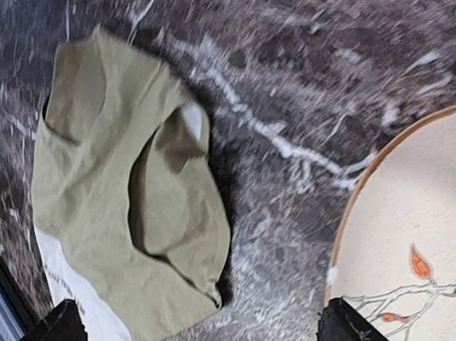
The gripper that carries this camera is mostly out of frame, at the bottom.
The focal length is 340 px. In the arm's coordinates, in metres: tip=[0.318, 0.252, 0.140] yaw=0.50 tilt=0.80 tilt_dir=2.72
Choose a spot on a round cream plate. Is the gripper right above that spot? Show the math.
Round cream plate: at (429, 260)
Spot straight below the gripper: (309, 269)
Error right in the image ≈ 0.076 m
Error up in the image ≈ 0.005 m
Image right, in the arm's axes = (cos(yaw), sin(yaw)) = (cos(0.50), sin(0.50)) = (0.878, 0.479)
Image up, in the arm's axes = (-sin(yaw), cos(yaw)) = (-0.479, 0.878)
Move = error right · image right + error up · image up = 0.076 · (0.878, 0.479) + 0.005 · (-0.479, 0.878) = (0.064, 0.041) m
New position = tip + move = (0.318, 0.252) + (0.064, 0.041) = (0.382, 0.293) m
Distance to move = √(0.064² + 0.041²) = 0.076 m
Lined up (within 0.02 m)? 0.076 ≥ 0.02, so no
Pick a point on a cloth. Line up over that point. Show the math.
Cloth: at (132, 228)
Spot straight below the gripper: (309, 269)
Error right in the image ≈ -0.142 m
Error up in the image ≈ 0.025 m
Image right, in the arm's axes = (cos(yaw), sin(yaw)) = (cos(0.50), sin(0.50)) = (0.878, 0.479)
Image up, in the arm's axes = (-sin(yaw), cos(yaw)) = (-0.479, 0.878)
Move = error right · image right + error up · image up = -0.142 · (0.878, 0.479) + 0.025 · (-0.479, 0.878) = (-0.137, -0.046) m
New position = tip + move = (0.318, 0.252) + (-0.137, -0.046) = (0.181, 0.206) m
Distance to move = √((-0.137)² + (-0.046)²) = 0.145 m
Lined up before moving (within 0.02 m)? 0.145 ≥ 0.02, so no
